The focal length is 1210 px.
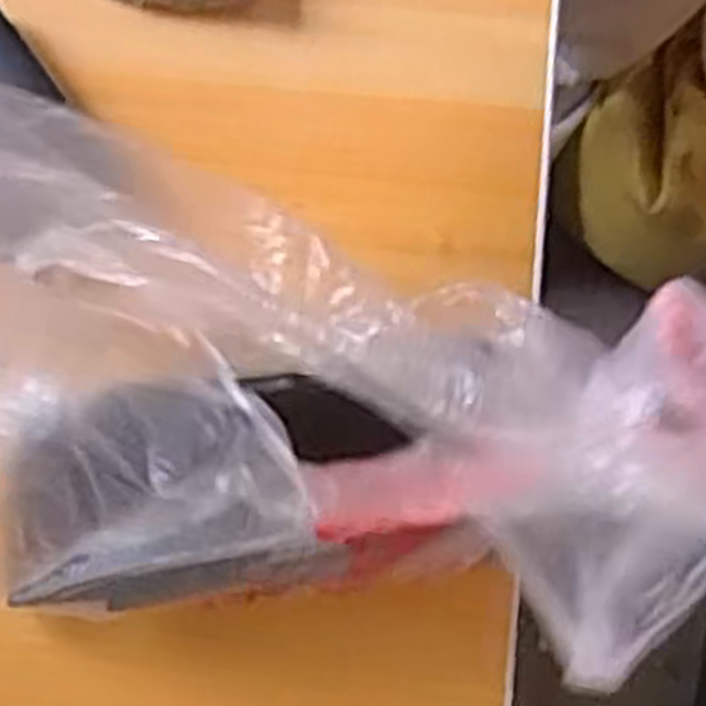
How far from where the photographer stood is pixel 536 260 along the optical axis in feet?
2.047

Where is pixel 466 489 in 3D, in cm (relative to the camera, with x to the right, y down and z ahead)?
(4.1, 5.0, 44.3)

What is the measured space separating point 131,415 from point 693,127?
0.590 m

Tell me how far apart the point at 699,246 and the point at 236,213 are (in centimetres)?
61.9

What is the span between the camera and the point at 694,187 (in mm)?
918

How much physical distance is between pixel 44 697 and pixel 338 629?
0.145 metres

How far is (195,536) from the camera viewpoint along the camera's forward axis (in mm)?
506

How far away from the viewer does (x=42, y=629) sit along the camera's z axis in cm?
59.2

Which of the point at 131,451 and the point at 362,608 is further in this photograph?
the point at 362,608

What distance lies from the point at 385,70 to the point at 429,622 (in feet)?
0.947

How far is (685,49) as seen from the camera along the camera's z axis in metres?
1.046

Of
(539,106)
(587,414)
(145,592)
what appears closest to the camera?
(587,414)

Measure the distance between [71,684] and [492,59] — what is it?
0.386 meters

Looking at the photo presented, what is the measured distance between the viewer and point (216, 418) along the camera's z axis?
499 millimetres

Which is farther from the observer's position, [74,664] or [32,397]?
[74,664]

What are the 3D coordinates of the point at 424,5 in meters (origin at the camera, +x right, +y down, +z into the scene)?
(0.039, -0.189, 0.651)

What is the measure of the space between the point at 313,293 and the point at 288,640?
0.693 feet

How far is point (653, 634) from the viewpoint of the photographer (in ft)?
1.301

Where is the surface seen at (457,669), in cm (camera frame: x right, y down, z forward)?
(5.0, 15.1, 58.3)

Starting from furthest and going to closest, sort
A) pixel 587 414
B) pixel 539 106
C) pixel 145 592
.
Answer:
pixel 539 106 → pixel 145 592 → pixel 587 414

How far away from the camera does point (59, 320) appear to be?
54.3cm

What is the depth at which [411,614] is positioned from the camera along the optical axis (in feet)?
1.949

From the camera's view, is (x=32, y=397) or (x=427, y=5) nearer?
(x=32, y=397)
